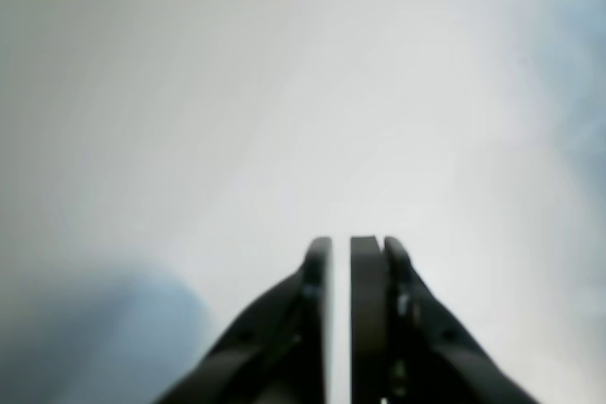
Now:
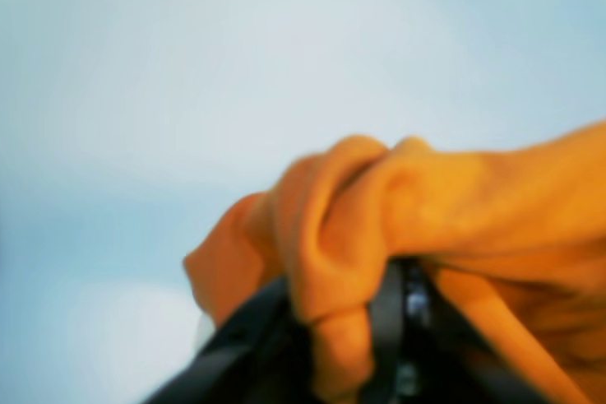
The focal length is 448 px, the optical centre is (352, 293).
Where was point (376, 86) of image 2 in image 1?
out of view
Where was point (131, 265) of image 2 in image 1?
out of view
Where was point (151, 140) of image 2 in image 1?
out of view
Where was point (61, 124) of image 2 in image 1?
out of view
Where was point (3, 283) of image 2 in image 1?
out of view
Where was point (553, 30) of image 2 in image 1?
out of view
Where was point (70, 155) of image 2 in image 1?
out of view
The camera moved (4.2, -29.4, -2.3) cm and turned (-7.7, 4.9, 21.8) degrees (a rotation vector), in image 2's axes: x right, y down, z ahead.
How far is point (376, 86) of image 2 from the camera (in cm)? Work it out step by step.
Same point in image 1: out of view, so can't triangulate
Depth ~ 28.0 cm
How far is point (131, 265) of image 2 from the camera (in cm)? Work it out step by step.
Same point in image 1: out of view, so can't triangulate
Depth ~ 25.5 cm
